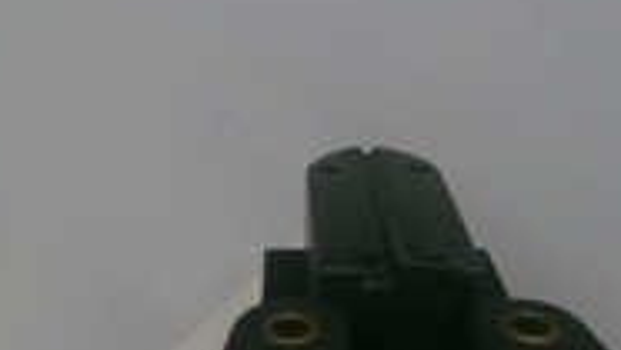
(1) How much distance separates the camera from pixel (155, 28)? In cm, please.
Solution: Roughly 21.6 cm from the viewpoint.
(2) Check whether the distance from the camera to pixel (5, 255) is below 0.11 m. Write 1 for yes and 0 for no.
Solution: 0
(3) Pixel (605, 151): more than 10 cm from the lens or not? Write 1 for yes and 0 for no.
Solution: 1
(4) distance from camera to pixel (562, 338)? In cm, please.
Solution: Roughly 7.0 cm.
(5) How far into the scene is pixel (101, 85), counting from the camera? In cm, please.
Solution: Approximately 20.5 cm.
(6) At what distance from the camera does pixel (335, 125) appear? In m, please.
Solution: It's 0.197 m away.
